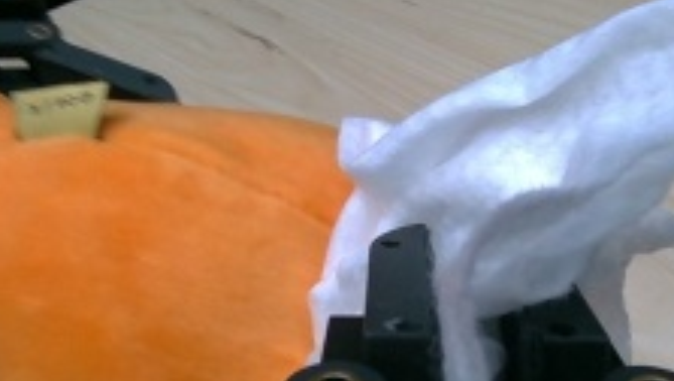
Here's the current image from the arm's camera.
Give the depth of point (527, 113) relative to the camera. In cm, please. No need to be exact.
8 centimeters
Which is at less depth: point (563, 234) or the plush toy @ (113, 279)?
point (563, 234)
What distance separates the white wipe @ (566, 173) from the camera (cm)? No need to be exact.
8 centimeters
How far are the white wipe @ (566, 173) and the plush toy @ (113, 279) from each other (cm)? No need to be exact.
7 centimeters
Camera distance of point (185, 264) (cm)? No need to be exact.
11 centimeters
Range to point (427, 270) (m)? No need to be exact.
0.08 meters
